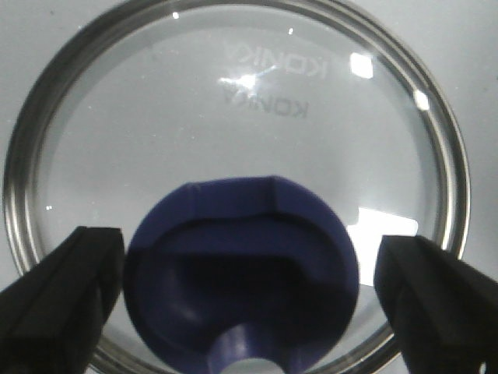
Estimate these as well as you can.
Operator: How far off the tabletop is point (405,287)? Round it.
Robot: Its height is 7 cm.
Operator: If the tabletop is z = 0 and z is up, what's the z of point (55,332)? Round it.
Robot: Its height is 9 cm.
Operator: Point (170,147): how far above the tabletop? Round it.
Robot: Its height is 0 cm.
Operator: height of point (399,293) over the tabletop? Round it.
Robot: Its height is 7 cm.
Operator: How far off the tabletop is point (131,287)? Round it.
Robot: It's 6 cm up.
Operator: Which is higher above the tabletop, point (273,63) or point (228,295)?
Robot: It's point (228,295).
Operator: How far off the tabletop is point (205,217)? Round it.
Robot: Its height is 6 cm.
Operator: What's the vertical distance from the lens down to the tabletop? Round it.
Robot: It's 15 cm up.
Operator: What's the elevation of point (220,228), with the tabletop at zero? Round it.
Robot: Its height is 5 cm.
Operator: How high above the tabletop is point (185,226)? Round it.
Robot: It's 6 cm up.
